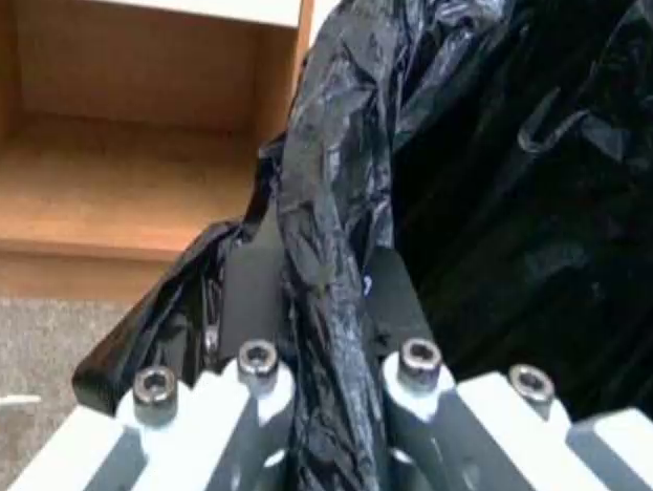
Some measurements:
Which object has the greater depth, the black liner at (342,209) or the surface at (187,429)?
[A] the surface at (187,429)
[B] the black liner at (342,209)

B

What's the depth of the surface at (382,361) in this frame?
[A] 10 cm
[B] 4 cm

A

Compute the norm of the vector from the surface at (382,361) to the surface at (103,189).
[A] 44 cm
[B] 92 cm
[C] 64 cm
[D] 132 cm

C

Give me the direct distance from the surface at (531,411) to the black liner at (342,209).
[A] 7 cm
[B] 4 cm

B

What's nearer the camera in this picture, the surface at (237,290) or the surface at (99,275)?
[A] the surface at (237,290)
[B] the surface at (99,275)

A

